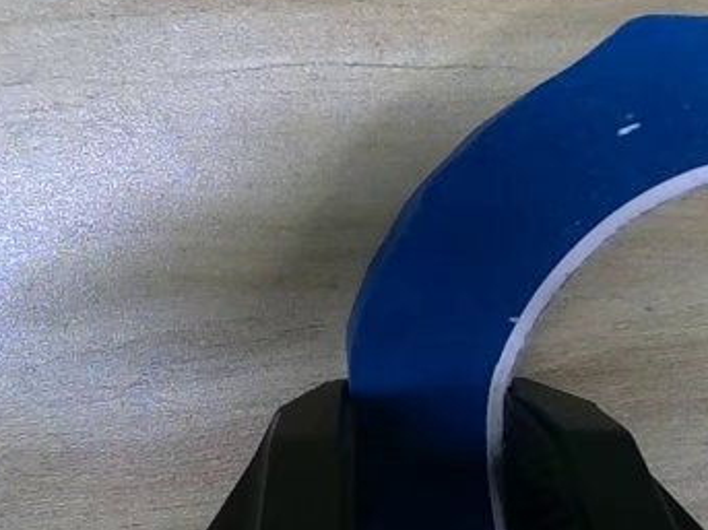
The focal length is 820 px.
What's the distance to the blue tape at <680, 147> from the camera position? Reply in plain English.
Roughly 9.6 centimeters from the viewpoint.
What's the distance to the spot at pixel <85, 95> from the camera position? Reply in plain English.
Roughly 10.7 centimeters from the viewpoint.
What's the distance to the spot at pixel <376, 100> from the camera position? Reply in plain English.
Roughly 11.2 centimeters from the viewpoint.
